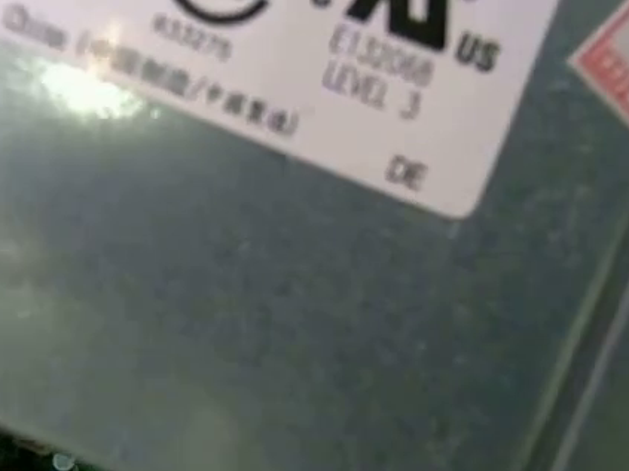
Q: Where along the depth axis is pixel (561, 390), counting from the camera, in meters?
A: 0.032 meters
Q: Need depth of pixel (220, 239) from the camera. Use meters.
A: 0.031 meters
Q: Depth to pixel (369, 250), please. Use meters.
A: 0.031 meters
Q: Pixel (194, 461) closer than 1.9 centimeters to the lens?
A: no
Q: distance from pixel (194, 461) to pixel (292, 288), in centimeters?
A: 1.1 centimeters
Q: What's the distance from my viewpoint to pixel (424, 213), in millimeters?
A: 31 millimeters
